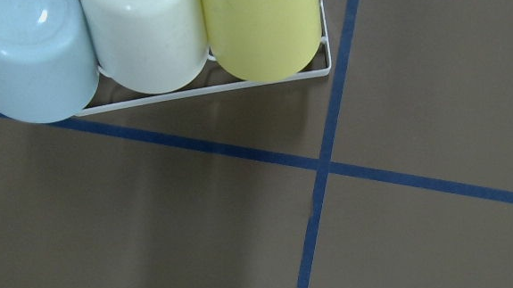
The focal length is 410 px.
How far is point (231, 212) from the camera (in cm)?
35.6
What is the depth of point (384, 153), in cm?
35.3
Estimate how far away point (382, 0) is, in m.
0.35
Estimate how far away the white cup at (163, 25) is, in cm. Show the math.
Real span ≈ 6.3 cm
Opposite edges: (91, 38), (203, 19)
Span in pixels = sqrt((203 - 91)^2 + (38 - 19)^2) = 114 px
Depth = focal length * real span / span in pixels = 410 * 6.3 / 114 = 22.7 cm
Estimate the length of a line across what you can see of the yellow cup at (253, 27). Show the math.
Real span ≈ 7.0 cm
Opposite edges: (205, 27), (320, 27)
Span in pixels = 320 - 205 = 115 px
